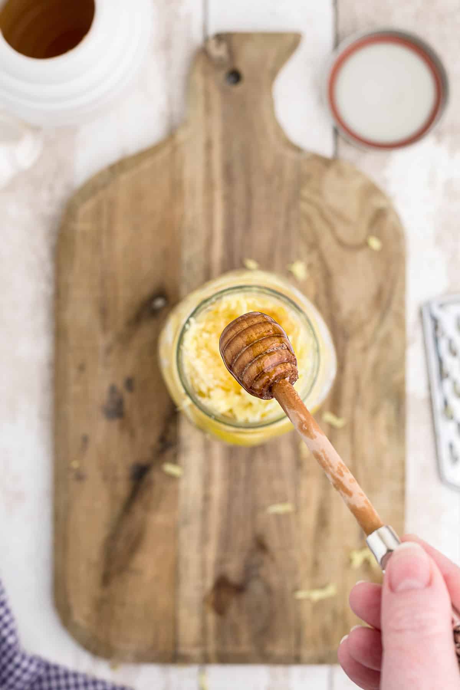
width of the jar rim at column 205, row 306?
Answer:
Something like 6.9 centimeters.
width of the glass jar at column 209, row 370?
Answer:
Something like 8.0 centimeters.
width of the honey dipper handle at column 327, row 457?
Answer:
Something like 0.9 centimeters.
Who's closer to the camera, the honey dipper handle at column 327, row 457 or the jar rim at column 205, row 306?
Answer:
Pretty sure it's the honey dipper handle.
